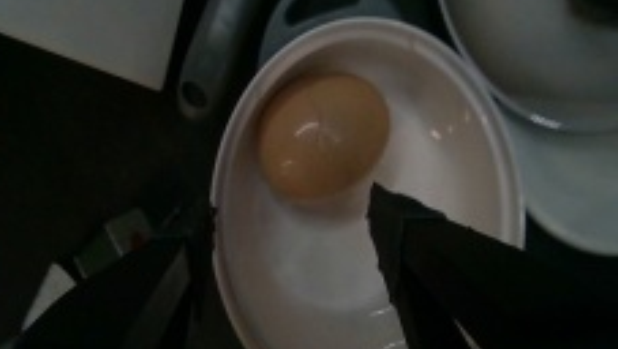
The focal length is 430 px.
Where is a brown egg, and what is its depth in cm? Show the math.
Position in the image: (319, 134)
Edges: (259, 137), (387, 137)
Span in pixels = 387 - 259 = 128 px
Real span ≈ 5.5 cm
Depth = focal length * real span / span in pixels = 430 * 5.5 / 128 = 18.5 cm
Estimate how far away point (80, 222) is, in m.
0.232
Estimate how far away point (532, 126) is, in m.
0.192
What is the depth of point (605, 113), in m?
0.164
